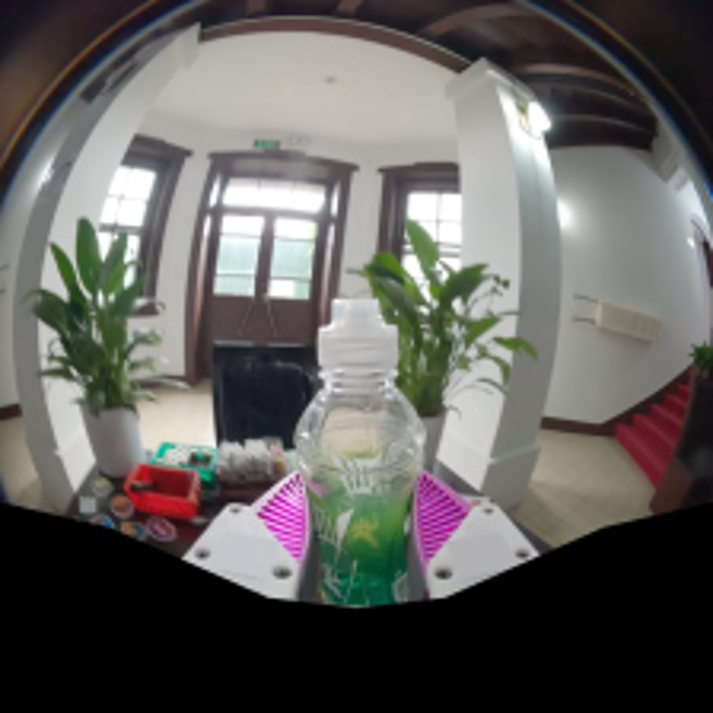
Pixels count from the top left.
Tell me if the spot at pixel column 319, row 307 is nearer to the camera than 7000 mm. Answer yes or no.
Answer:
yes
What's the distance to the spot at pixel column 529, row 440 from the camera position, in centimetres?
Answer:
150.9 cm
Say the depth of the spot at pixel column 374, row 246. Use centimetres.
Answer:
394.6 cm
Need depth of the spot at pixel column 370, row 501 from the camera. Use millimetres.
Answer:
92 mm
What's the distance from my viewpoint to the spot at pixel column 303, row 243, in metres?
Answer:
3.878 m
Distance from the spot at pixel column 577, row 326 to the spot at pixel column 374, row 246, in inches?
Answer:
121.2 in
